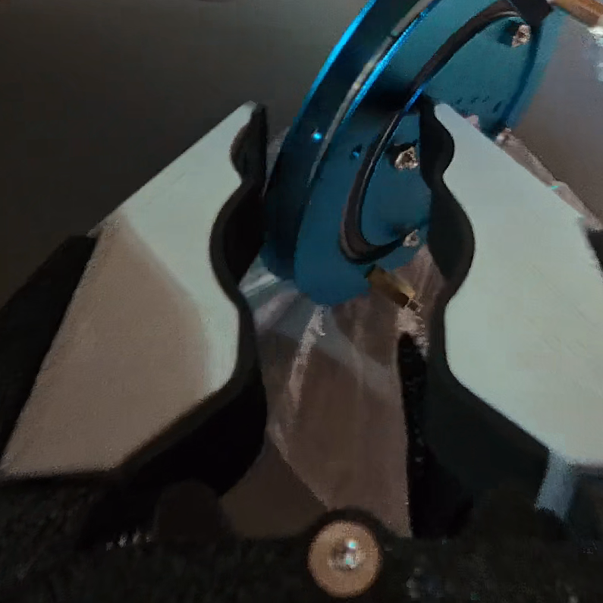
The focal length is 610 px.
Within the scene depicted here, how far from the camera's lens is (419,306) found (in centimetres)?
21.9

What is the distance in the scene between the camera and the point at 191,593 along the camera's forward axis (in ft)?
0.186

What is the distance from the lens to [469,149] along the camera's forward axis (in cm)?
10.7

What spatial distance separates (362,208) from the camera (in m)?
0.145

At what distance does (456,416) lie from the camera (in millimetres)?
74

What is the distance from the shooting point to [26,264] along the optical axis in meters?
0.180

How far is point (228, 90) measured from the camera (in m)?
0.218
